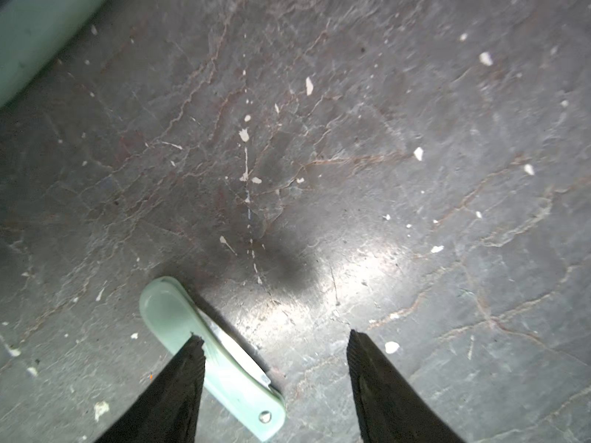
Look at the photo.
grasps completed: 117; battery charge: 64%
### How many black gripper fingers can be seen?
Two fingers.

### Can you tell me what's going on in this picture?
A folded knife with a pale green handle lies on a dark, marble-patterned surface, with two black gripper fingers reaching in from the bottom and part of another pale green object in the top left corner.

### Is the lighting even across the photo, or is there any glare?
It's uneven, with a bright patch of glare reflecting off the shiny surface right of centre.

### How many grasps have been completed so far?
117 grasps have been completed.

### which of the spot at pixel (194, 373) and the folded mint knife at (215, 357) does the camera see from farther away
the folded mint knife at (215, 357)

